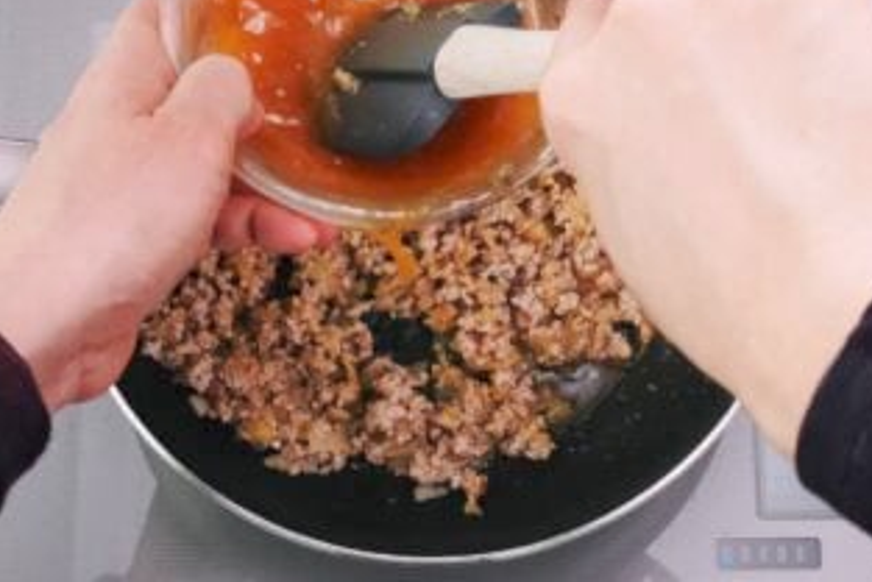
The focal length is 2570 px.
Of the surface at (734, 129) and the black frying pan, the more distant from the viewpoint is the black frying pan.
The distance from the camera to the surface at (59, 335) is 87.2 centimeters.
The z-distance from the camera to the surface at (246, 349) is 103.7 centimeters.
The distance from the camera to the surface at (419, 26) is 88.0 centimeters.
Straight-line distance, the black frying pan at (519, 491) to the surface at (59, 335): 24.0 centimeters.
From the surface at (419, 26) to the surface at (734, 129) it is 15.3 centimeters.
